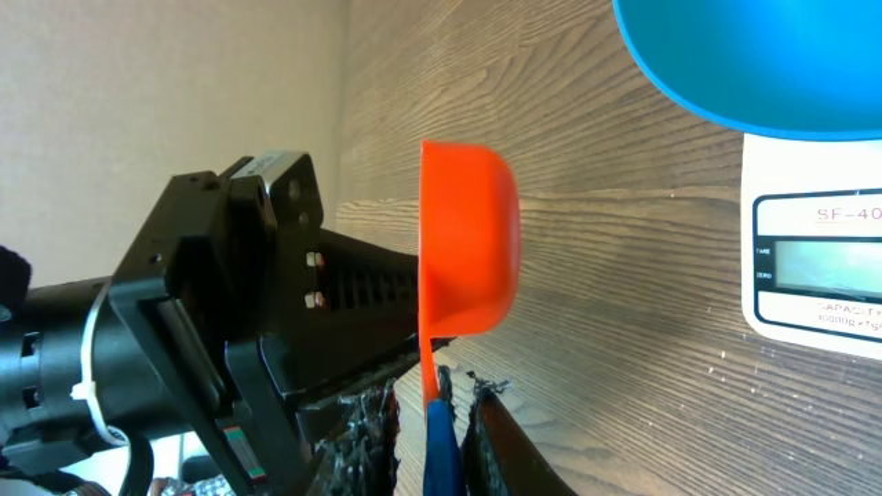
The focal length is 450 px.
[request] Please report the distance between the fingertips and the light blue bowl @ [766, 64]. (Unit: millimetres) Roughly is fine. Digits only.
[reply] 173
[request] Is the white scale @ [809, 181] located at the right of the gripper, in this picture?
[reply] yes
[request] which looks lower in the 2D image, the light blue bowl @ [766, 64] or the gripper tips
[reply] the gripper tips
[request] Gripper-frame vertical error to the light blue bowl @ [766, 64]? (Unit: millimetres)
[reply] up 64
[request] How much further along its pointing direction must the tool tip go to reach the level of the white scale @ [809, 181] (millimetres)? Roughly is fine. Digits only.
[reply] 99
